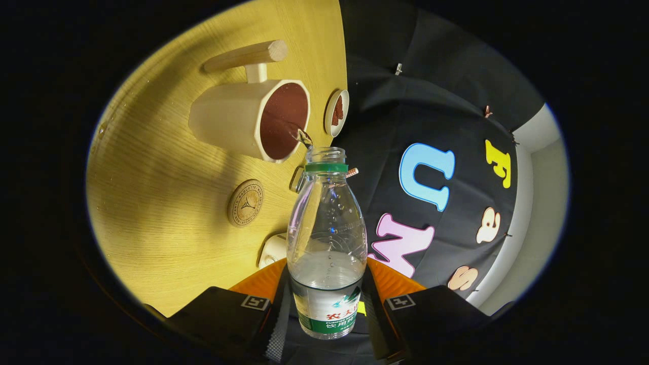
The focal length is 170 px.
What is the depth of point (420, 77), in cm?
66.9
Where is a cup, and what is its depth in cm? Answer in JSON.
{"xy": [248, 119], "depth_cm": 9.3}
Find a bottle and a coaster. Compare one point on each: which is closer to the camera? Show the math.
Bottle: pixel (326, 243), depth ≈ 9.8 cm
Coaster: pixel (245, 203), depth ≈ 24.8 cm
Comparison: 9.8 < 24.8
Answer: bottle
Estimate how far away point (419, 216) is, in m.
0.651
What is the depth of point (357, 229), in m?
0.105
